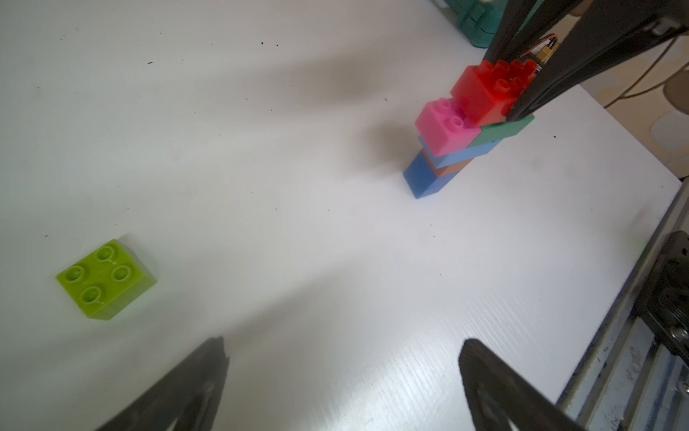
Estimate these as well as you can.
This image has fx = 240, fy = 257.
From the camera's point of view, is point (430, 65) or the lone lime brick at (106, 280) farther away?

point (430, 65)

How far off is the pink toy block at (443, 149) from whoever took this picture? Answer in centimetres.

17.7 cm

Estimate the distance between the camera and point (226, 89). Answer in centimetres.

24.3 cm

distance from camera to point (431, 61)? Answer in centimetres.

36.1 cm

